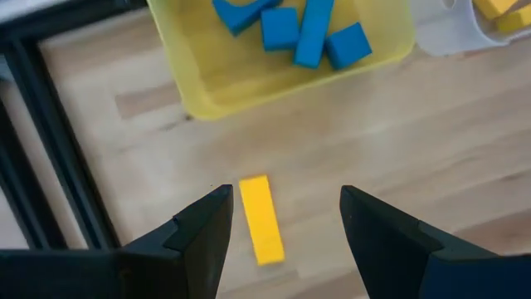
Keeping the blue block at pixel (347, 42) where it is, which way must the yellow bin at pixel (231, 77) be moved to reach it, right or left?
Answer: Right.
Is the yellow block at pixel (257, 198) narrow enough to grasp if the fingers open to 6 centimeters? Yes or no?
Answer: Yes.
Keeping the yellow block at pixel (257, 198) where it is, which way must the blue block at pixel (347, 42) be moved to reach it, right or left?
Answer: Left.
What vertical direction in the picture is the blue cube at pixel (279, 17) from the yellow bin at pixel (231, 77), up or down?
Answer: Up.
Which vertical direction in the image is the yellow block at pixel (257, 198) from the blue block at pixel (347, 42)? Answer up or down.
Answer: Down.
